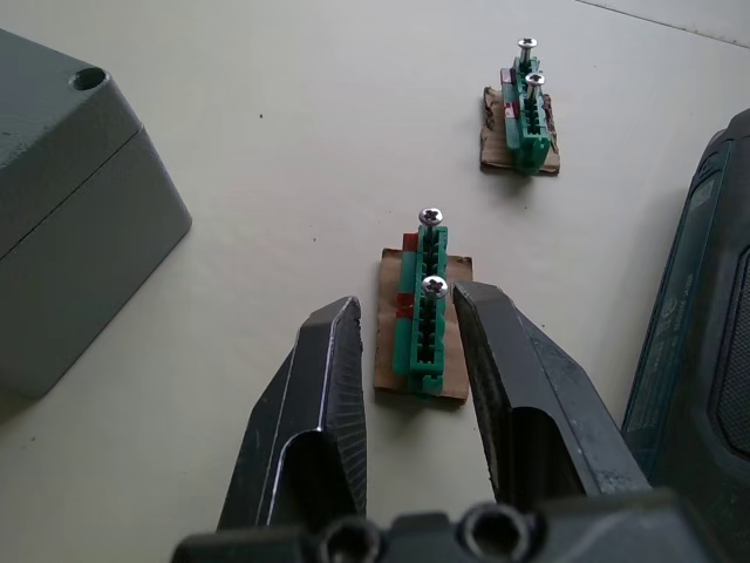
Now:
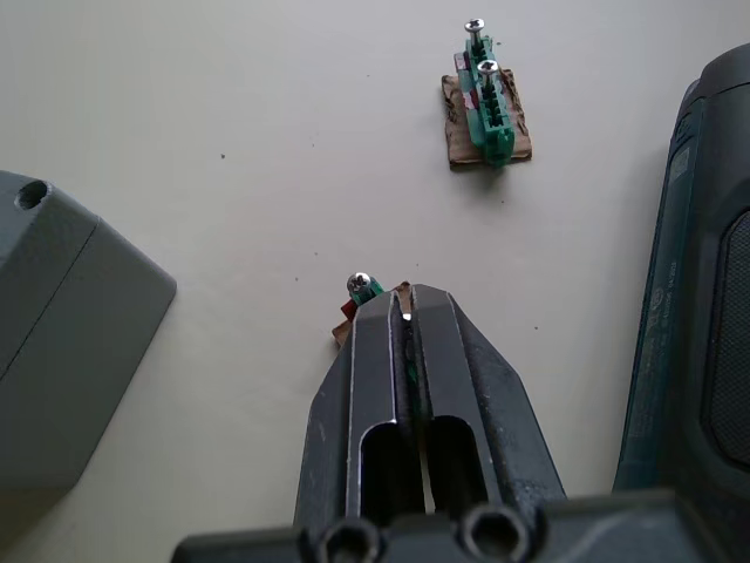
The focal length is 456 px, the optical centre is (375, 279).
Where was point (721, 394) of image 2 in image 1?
[732, 391]
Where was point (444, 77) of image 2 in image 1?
[487, 89]
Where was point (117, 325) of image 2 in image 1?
[129, 242]
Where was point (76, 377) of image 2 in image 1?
[77, 279]
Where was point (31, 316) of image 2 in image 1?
[55, 195]
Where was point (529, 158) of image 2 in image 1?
[556, 174]
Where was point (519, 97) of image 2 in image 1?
[553, 121]
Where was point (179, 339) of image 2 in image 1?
[185, 274]
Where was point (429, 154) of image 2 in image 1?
[462, 152]
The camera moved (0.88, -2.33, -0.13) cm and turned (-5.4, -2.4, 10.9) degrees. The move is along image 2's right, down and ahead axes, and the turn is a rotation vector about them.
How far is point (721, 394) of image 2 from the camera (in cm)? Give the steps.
In image 1: (732, 391)
Lens distortion: too large to triangulate
Estimated depth ≈ 8.9 cm
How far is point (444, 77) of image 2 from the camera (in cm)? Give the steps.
In image 1: (487, 89)
Lens distortion: small
With the camera's turn undone = (487, 89) rotated by (5.4, 2.4, -10.9) degrees = (469, 13)
Parallax in y = 13 − 77 = -64 px
Pixels from centre = 13 − 279 = -266 px
Depth = (focal length × move down − pixels from centre × move ahead) ÷ parallax = (456 × (-2.33) − (-266) × (-0.13)) ÷ (-64) = (-1062.48 − 34.58) ÷ (-64) = -1097.06 ÷ (-64) = 17.1 cm
